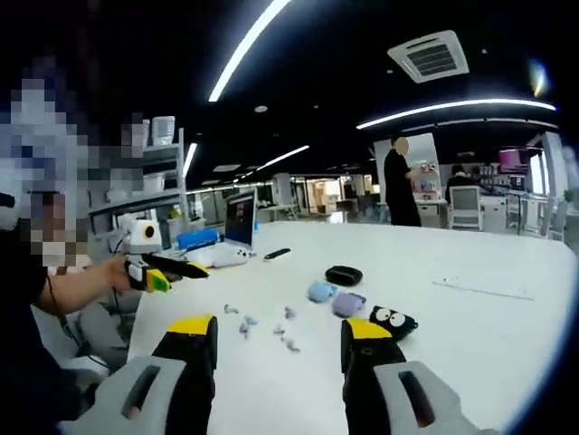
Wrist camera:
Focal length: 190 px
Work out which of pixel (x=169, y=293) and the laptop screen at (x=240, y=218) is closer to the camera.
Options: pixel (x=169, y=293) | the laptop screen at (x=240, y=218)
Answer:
pixel (x=169, y=293)
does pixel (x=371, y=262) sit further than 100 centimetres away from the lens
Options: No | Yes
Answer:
No
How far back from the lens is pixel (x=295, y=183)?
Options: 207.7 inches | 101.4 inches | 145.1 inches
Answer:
207.7 inches
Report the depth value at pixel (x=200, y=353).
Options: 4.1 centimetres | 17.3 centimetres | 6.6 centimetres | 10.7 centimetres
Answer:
6.6 centimetres
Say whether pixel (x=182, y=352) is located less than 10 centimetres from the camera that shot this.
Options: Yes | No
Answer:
Yes
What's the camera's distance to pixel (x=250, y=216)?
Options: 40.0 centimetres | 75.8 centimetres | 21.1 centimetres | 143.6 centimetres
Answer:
75.8 centimetres
